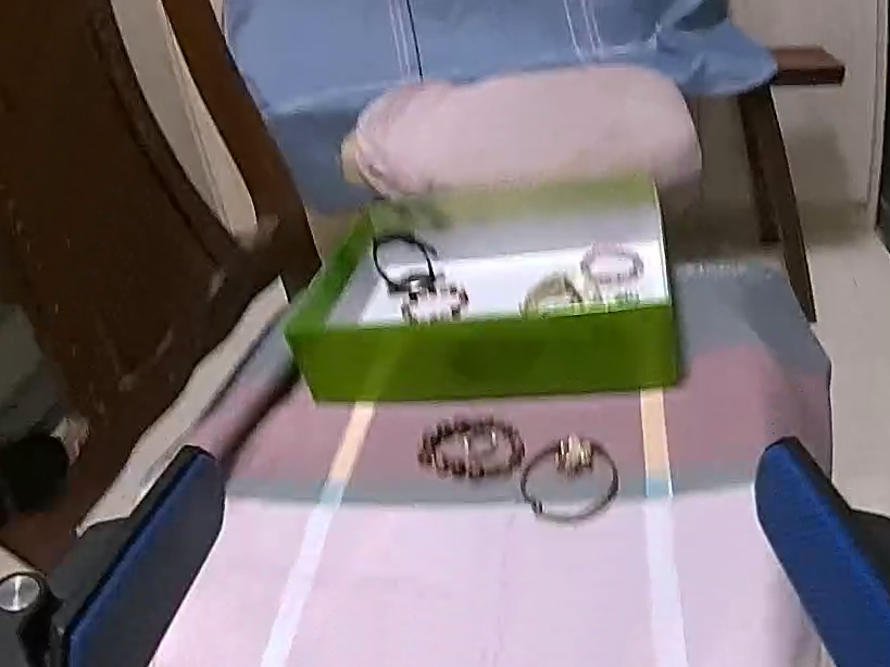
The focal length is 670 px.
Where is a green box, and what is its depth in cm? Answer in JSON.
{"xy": [501, 236], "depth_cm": 62.8}
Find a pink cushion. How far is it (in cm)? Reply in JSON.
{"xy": [573, 123], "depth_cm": 71.5}
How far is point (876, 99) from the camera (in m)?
1.193
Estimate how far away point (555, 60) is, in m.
1.167
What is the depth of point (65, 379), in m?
0.349
